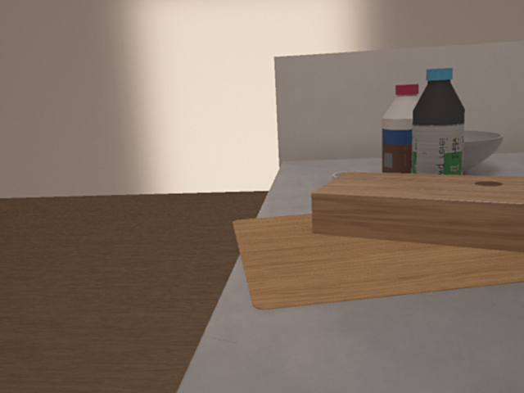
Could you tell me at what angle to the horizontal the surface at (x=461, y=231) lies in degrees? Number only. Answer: 90
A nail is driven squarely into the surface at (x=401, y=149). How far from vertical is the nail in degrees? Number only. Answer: 90
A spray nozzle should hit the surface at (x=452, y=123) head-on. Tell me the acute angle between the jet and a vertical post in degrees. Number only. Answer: 89
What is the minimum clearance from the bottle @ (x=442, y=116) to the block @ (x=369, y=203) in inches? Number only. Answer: 1.2
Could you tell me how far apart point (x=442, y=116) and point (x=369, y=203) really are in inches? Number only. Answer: 6.8
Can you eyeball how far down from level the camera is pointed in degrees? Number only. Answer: 13
